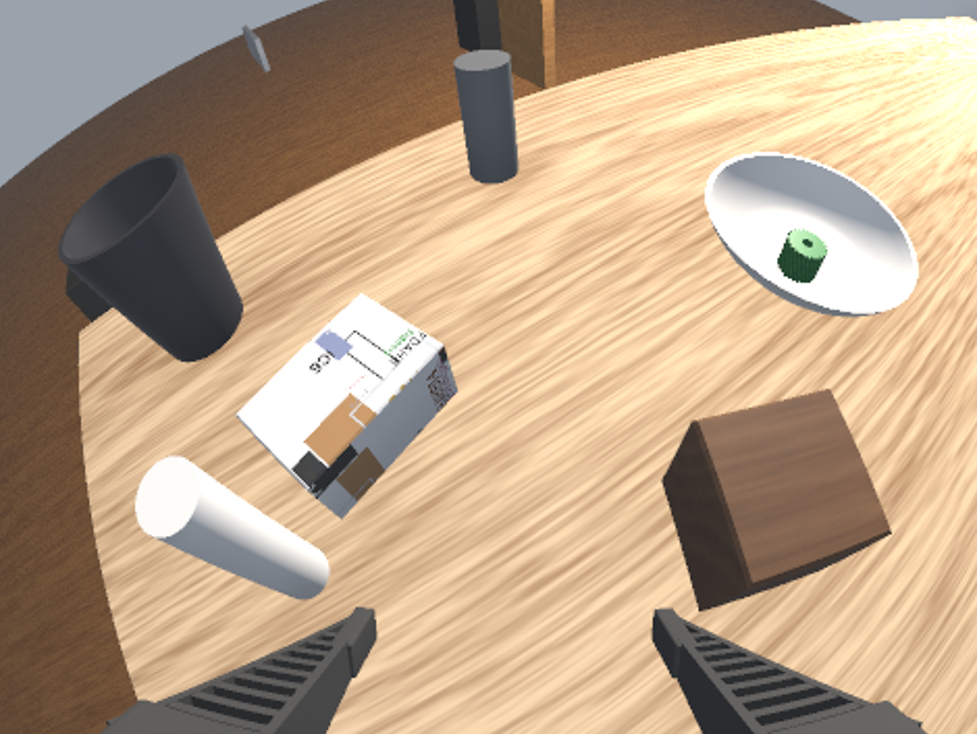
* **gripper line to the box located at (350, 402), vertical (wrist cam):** up 6 centimeters
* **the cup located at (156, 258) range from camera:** 18 centimeters
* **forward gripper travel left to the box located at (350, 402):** 5 centimeters
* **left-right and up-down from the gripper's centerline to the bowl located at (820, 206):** right 18 centimeters, up 17 centimeters
